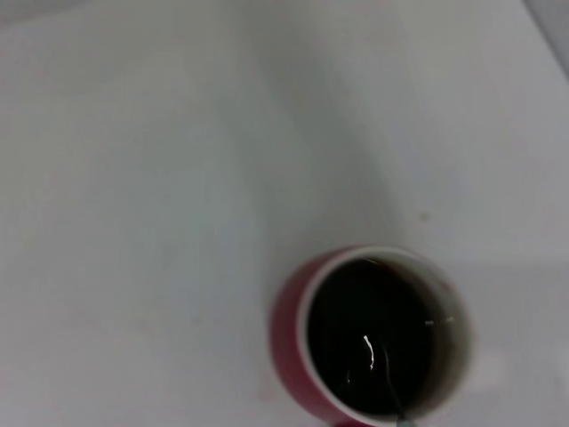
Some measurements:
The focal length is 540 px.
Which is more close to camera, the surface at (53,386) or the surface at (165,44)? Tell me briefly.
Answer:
The surface at (53,386), it seems.
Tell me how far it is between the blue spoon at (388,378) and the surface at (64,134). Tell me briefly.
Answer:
22.9cm or so.
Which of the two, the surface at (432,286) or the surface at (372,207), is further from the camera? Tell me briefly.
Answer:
The surface at (372,207) is further.
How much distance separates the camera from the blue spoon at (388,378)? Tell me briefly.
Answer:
Roughly 28.2cm from the viewpoint.
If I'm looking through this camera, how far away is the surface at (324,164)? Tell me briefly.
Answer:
The camera is 33.8cm from the surface at (324,164).
